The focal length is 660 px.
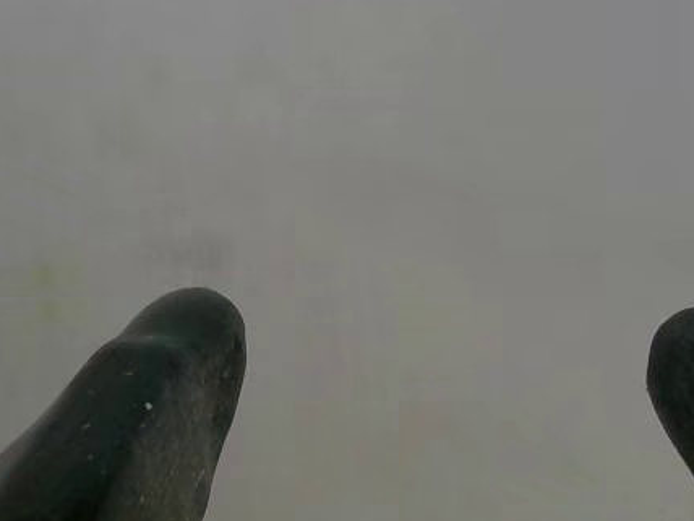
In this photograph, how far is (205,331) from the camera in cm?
8.9

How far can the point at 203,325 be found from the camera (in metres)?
0.090

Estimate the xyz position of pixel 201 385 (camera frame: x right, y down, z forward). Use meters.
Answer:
(-0.018, 0.016, 0.085)

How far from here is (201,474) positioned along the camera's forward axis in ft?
0.289

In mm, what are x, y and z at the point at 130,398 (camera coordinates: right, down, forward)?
(-22, 14, 70)

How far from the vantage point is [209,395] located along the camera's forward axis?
0.088 m

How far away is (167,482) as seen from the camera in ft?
0.244

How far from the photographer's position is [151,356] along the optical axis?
0.076m

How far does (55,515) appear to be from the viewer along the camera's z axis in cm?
5.8

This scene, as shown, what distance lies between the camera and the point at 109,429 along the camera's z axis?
0.215 ft

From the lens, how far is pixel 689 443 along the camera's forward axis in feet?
0.293

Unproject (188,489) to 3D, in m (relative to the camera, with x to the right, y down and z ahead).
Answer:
(-0.019, 0.028, 0.083)
